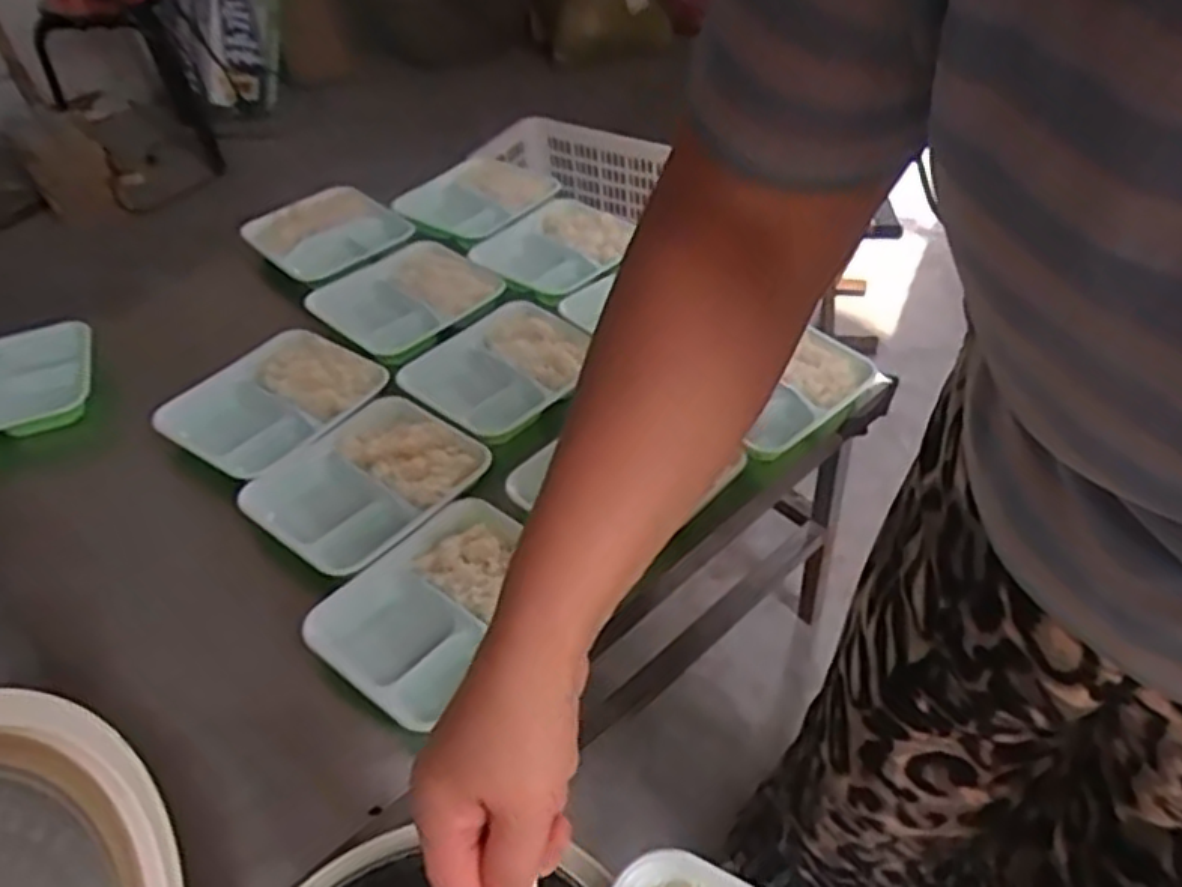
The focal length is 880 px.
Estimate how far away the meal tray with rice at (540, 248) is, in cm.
126.6
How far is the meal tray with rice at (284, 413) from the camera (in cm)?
103.1
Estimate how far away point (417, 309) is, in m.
1.158
